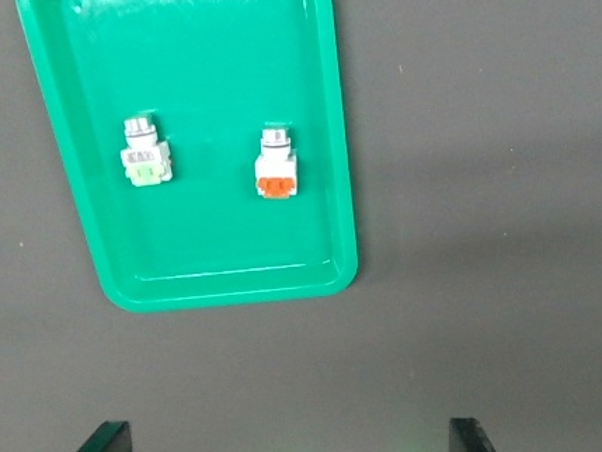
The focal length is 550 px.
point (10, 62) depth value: 0.52 metres
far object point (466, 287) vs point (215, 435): point (215, 435)
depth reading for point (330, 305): 0.59 metres
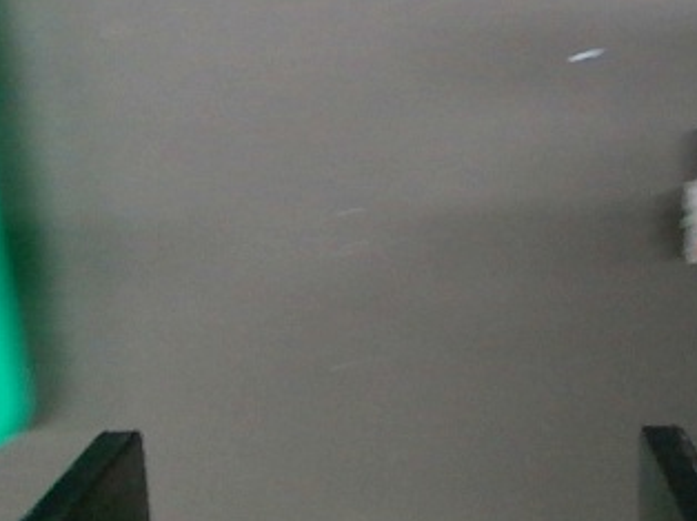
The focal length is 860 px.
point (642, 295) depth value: 0.42 metres
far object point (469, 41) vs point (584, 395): point (584, 395)
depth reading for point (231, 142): 0.40 metres
